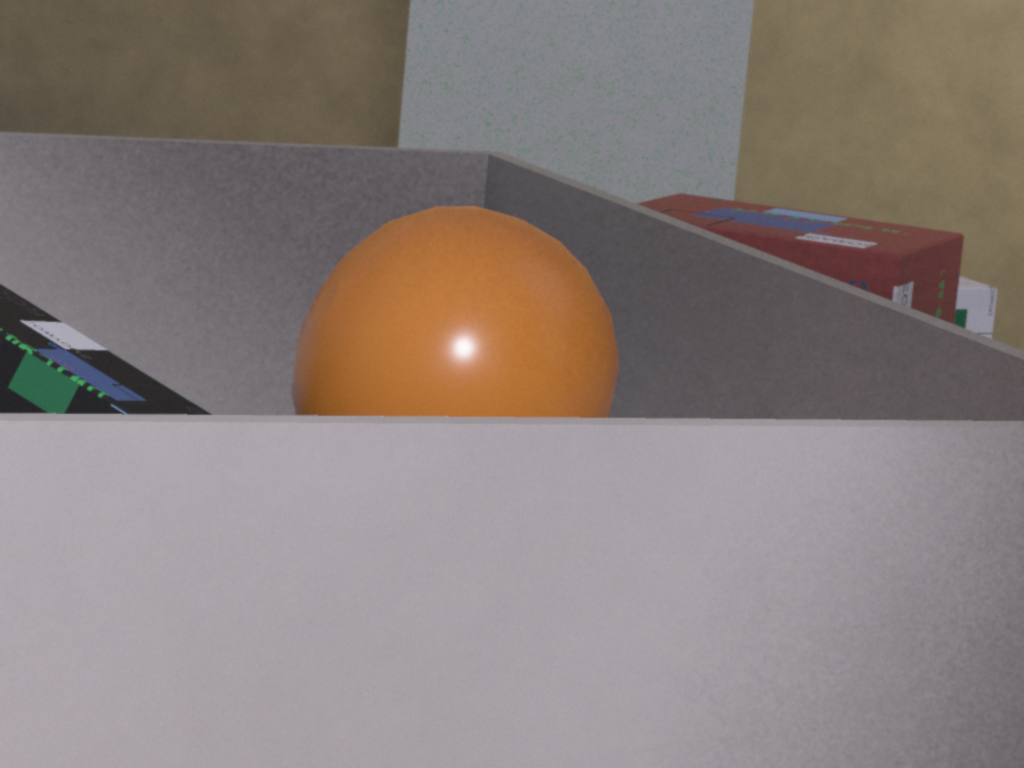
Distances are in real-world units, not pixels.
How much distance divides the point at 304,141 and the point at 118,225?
2.899 m

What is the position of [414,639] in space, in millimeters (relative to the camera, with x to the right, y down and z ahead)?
(-18, 46, 631)

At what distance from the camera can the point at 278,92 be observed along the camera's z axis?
3.871 m

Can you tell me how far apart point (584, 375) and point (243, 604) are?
0.658 feet

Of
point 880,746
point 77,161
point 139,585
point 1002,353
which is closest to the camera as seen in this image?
point 139,585

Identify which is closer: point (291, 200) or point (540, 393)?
point (540, 393)

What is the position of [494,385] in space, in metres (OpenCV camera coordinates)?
(-0.004, 0.000, 0.790)

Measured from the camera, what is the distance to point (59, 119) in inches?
154.57

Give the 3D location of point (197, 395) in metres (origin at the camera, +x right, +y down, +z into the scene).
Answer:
(-0.090, 0.003, 1.005)

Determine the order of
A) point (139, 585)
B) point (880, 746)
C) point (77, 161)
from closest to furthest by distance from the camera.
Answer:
point (139, 585)
point (880, 746)
point (77, 161)

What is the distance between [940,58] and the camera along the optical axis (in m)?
3.721

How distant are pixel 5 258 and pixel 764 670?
0.378 metres

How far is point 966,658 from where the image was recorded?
676 millimetres

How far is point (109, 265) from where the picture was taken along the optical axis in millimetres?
987

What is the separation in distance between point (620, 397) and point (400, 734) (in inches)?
12.35

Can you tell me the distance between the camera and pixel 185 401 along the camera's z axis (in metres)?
0.836

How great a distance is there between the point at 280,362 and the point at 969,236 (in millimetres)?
2793

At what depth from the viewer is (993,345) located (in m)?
0.764

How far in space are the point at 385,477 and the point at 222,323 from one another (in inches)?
15.26

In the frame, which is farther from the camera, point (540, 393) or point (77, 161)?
point (77, 161)

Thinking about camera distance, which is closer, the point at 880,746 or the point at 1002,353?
the point at 880,746

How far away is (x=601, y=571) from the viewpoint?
642 mm

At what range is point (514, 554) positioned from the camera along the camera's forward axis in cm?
63.5
